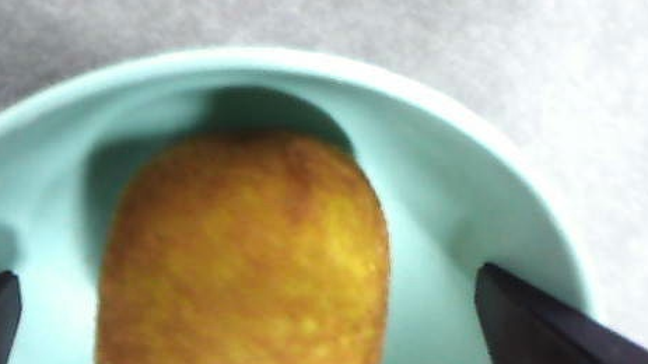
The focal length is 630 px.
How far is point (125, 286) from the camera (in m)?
0.114
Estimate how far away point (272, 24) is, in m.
0.148
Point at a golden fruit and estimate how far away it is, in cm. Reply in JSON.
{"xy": [241, 293], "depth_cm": 11.1}
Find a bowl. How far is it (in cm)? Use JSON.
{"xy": [451, 146], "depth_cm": 12.2}
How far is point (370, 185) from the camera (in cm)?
12.7
